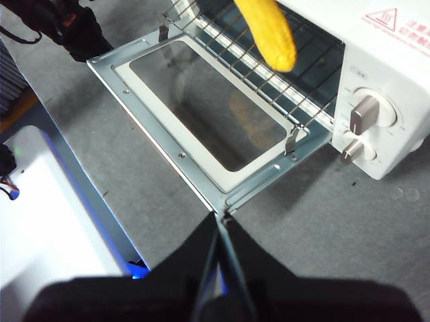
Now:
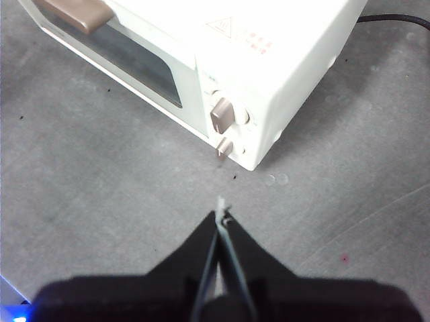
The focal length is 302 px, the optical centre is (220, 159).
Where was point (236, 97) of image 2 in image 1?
[388, 95]
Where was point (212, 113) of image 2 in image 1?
[354, 111]
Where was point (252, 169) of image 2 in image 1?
[379, 178]
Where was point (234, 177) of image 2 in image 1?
[354, 183]
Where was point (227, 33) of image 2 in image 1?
[389, 26]
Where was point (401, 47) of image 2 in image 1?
out of view
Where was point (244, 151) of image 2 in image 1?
[375, 157]
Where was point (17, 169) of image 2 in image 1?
[150, 146]
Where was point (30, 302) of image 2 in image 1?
[146, 263]
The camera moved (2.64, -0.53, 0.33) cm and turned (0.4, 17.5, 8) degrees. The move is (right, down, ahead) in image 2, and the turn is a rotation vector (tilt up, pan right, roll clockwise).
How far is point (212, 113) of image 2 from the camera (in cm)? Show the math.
In image 1: (354, 111)
Lens distortion: small
With the camera's turn undone = (354, 111) rotated by (-0.4, -17.5, -8) degrees = (247, 106)
Parallax in x = 247 − 212 = 35 px
Pixels from centre = 247 − 220 = 27 px
Depth = (focal length × move right − pixels from centre × move ahead) / parallax = (302 × 2.64 − 27 × 0.33) / 35 = (797.28 − 8.91) / 35 = 788.37 / 35 = 22.5 cm
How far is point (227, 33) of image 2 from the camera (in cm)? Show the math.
In image 1: (389, 26)
Lens distortion: small
With the camera's turn undone = (389, 26) rotated by (-0.4, -17.5, -8) degrees = (266, 28)
Parallax in x = 266 − 227 = 39 px
Pixels from centre = 266 − 220 = 46 px
Depth = (focal length × move right − pixels from centre × move ahead) / parallax = (302 × 2.64 − 46 × 0.33) / 39 = (797.28 − 15.18) / 39 = 782.1 / 39 = 20.1 cm
